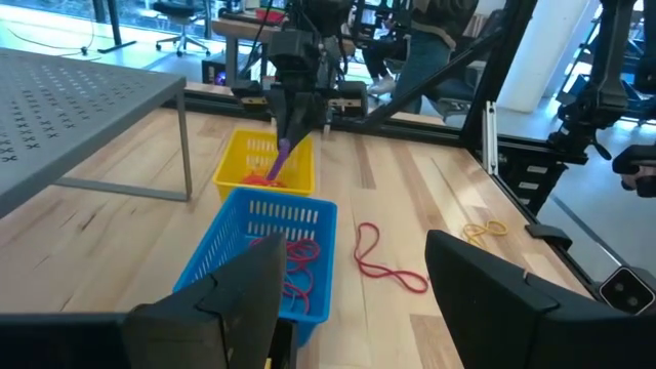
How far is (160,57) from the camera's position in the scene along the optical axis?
3.81 metres

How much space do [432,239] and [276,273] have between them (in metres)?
0.05

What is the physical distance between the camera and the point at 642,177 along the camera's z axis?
0.52 metres

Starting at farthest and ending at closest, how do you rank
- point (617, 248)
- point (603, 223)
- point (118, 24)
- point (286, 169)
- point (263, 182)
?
point (118, 24), point (603, 223), point (617, 248), point (286, 169), point (263, 182)

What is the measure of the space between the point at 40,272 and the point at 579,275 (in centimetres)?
58.4

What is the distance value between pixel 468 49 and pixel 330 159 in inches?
13.11

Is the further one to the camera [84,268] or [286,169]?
[286,169]

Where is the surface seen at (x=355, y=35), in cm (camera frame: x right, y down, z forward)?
(15.8, -96.2, 208.9)

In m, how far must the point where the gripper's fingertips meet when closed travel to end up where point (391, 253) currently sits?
0.29

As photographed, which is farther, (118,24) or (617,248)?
(118,24)

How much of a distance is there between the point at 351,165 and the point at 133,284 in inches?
14.43

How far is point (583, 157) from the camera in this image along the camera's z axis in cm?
73.2

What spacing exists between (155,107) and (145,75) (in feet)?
0.21

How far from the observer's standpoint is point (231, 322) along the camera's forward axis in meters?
0.06

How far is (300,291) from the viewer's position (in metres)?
0.31

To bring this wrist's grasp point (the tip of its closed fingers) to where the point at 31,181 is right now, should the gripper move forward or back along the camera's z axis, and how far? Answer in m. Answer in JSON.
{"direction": "forward", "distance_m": 0.060}

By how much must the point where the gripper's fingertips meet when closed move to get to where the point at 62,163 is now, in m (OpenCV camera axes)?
(-0.164, -0.033, 0.079)

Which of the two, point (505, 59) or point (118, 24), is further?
point (118, 24)

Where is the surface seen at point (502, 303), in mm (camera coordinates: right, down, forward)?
(35, 24, 68)

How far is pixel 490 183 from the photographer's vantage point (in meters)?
0.59

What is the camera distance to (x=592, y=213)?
2.31 meters

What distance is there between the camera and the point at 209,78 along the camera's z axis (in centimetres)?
251.6

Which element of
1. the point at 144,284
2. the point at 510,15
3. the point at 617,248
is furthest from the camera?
the point at 617,248

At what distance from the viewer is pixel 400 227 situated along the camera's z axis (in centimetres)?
44.1

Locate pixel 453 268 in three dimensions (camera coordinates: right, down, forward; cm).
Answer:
(3.3, 2.1, 8.8)

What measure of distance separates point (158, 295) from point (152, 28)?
182.56 inches

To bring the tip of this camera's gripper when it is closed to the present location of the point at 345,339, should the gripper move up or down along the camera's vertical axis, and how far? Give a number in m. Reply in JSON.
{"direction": "down", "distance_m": 0.113}
